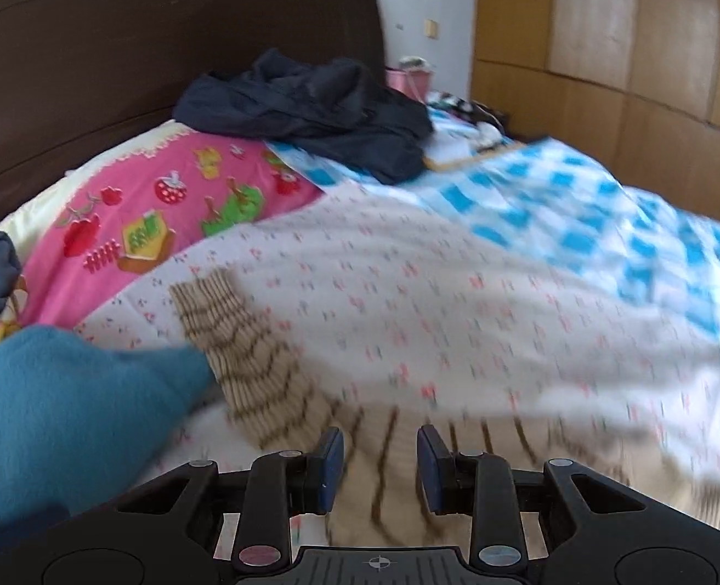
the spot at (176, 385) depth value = 276 mm
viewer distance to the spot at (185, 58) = 735 mm
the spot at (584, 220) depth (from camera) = 636 mm
